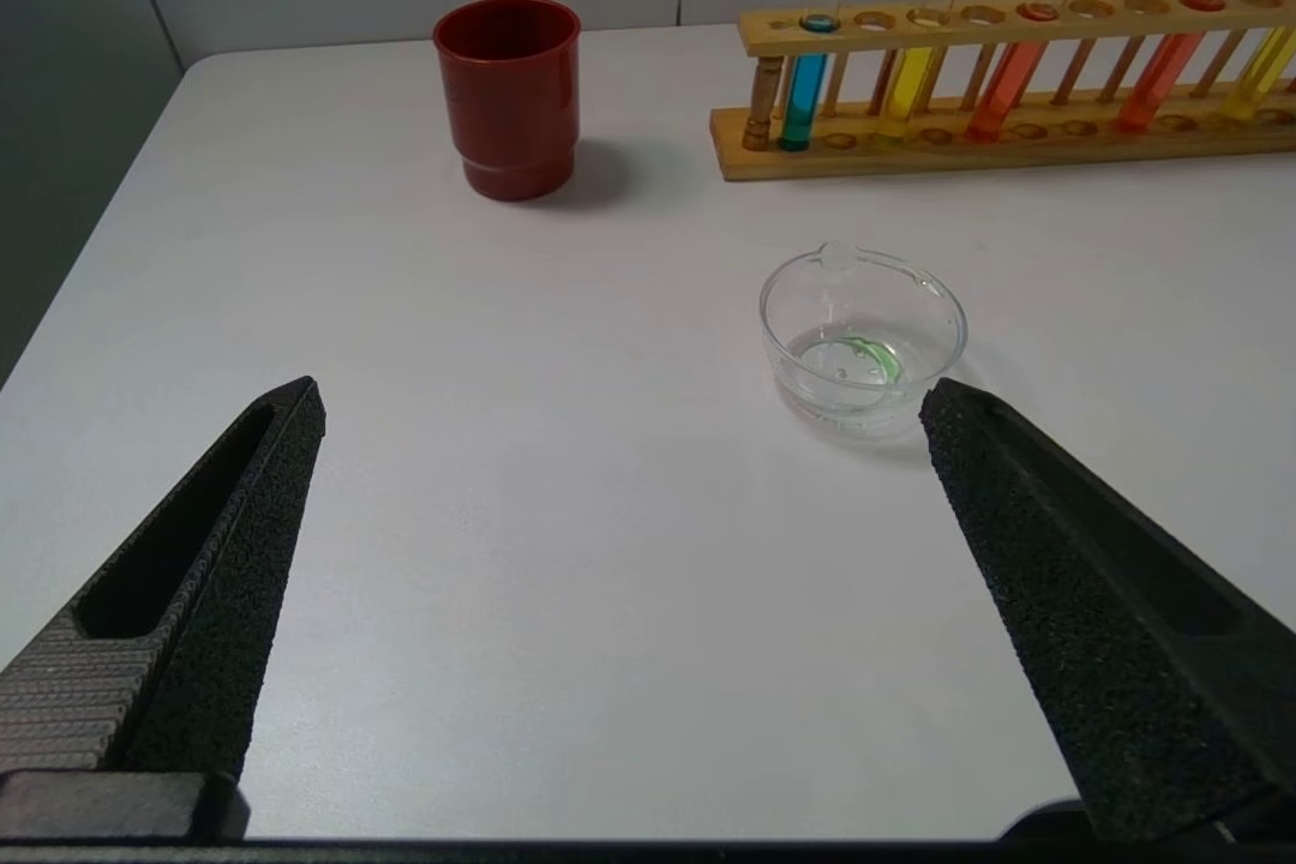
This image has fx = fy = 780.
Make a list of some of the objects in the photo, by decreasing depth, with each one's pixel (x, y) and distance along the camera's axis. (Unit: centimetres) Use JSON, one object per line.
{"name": "test tube", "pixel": [911, 75], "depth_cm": 44.5}
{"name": "test tube", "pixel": [803, 94], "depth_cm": 44.3}
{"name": "test tube", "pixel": [1156, 82], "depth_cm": 44.2}
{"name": "test tube", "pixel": [1015, 67], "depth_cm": 43.5}
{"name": "red cup", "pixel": [509, 67], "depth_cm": 40.3}

